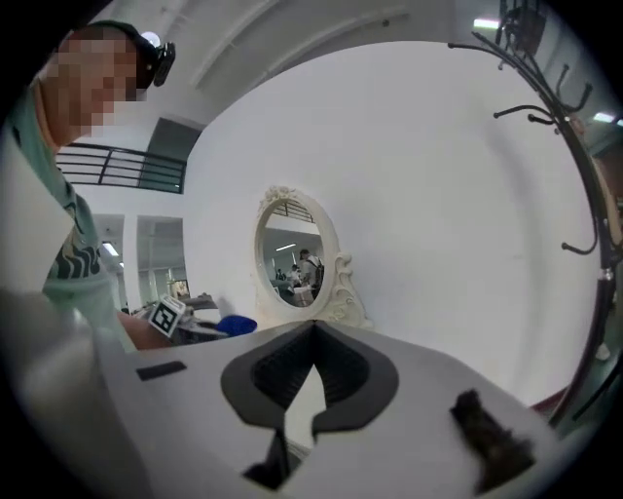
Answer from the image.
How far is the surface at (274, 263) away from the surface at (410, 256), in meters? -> 0.687
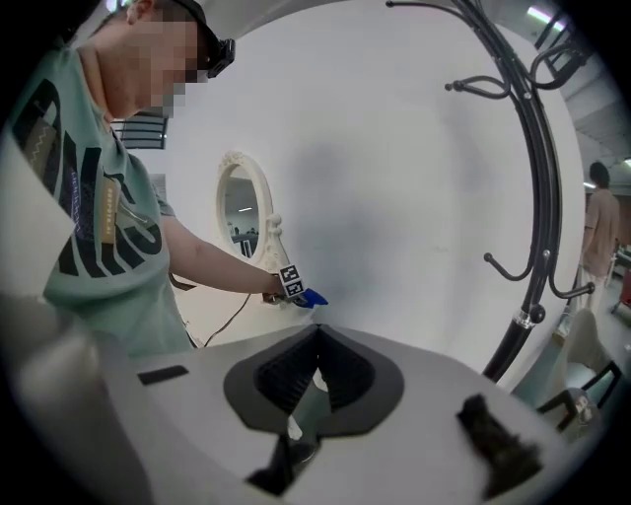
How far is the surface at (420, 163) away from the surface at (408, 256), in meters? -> 0.323
